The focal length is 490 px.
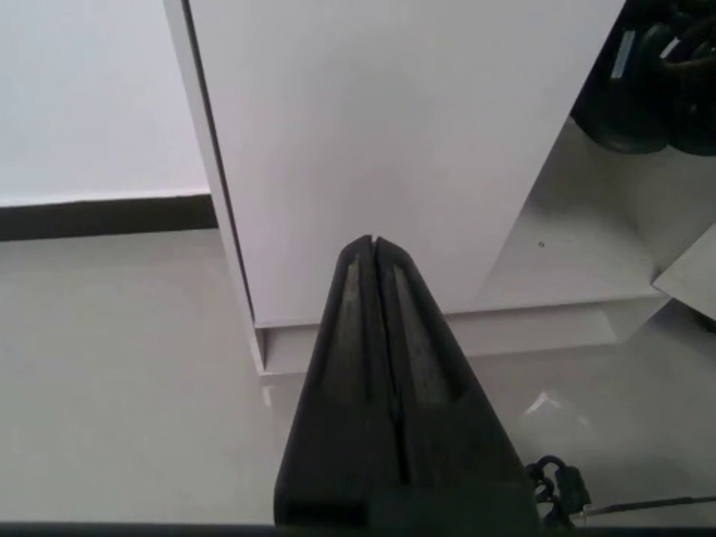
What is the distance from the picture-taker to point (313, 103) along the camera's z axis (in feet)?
0.913

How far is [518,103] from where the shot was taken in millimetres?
303

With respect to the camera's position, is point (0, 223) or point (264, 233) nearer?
point (264, 233)

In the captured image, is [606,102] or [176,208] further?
[176,208]

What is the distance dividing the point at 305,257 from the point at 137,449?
0.307 metres

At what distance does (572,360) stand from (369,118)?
0.463m

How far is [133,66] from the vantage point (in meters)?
0.483

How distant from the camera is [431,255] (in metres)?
0.415

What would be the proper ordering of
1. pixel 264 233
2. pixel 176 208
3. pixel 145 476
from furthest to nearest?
1. pixel 176 208
2. pixel 145 476
3. pixel 264 233

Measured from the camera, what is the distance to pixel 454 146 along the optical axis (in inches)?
12.66

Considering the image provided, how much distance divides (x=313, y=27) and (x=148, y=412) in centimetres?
45.6

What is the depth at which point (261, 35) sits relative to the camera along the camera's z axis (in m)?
0.242

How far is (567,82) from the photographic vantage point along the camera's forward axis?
0.972ft

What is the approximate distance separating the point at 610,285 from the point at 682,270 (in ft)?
0.209

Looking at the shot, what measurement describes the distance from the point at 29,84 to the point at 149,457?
410 mm

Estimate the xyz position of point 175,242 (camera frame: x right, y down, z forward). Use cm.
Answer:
(-25.0, -3.5, 64.9)

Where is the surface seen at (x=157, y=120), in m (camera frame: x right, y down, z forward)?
(-0.226, -0.166, 0.533)

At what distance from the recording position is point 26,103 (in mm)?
497

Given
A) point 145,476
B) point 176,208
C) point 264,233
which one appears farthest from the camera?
point 176,208

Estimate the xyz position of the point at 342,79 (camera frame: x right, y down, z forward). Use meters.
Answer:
(-0.010, -0.104, 0.270)

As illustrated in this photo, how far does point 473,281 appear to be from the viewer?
0.458 m

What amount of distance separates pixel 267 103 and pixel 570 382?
19.94 inches

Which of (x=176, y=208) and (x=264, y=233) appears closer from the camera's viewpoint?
(x=264, y=233)
